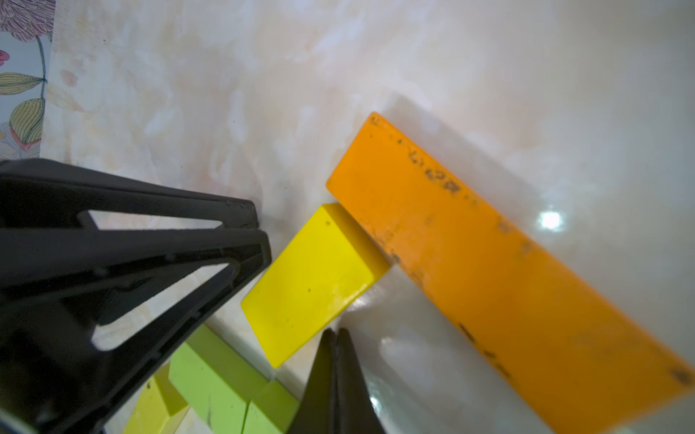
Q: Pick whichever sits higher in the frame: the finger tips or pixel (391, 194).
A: pixel (391, 194)
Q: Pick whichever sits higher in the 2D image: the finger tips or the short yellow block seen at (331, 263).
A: the short yellow block seen at (331, 263)
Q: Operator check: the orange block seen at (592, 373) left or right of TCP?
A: right
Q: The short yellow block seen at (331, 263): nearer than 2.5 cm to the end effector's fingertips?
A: no
